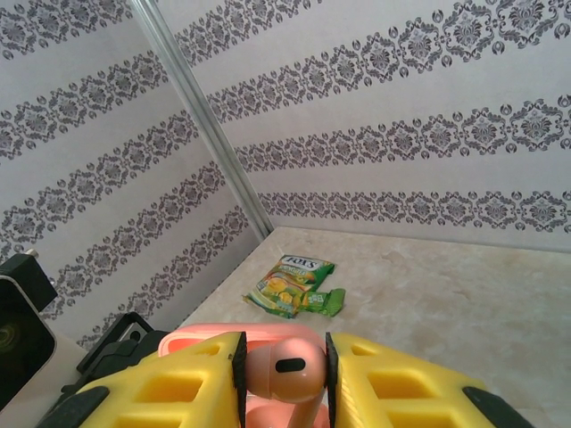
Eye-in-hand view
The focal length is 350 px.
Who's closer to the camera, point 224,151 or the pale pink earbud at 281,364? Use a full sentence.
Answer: In this photo, of point 224,151 and the pale pink earbud at 281,364, the one closer to the camera is the pale pink earbud at 281,364.
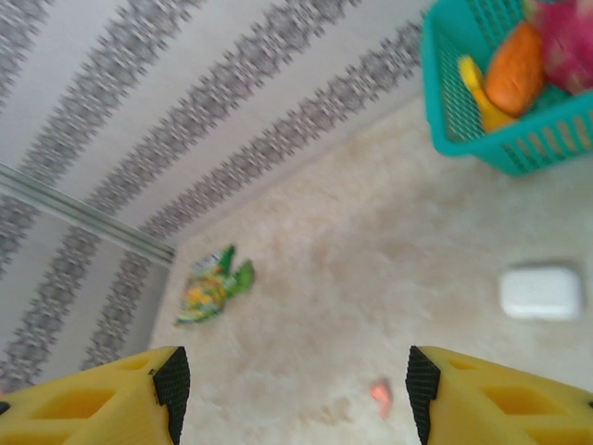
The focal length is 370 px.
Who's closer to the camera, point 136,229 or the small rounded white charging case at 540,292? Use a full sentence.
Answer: In this photo, of point 136,229 and the small rounded white charging case at 540,292, the one closer to the camera is the small rounded white charging case at 540,292.
